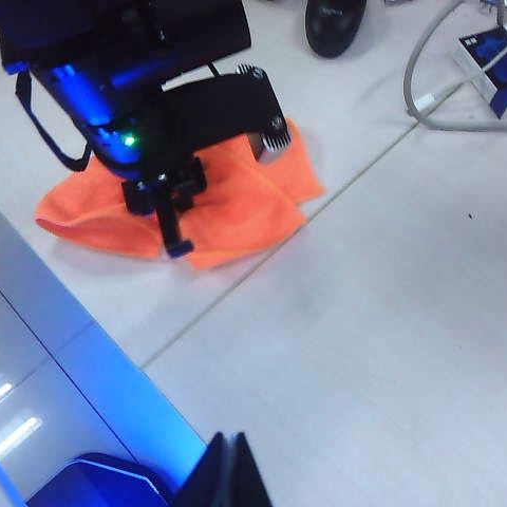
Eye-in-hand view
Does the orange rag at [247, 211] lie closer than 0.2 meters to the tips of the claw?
no
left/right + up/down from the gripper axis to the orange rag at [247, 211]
left by 0.019 meters, down by 0.103 meters
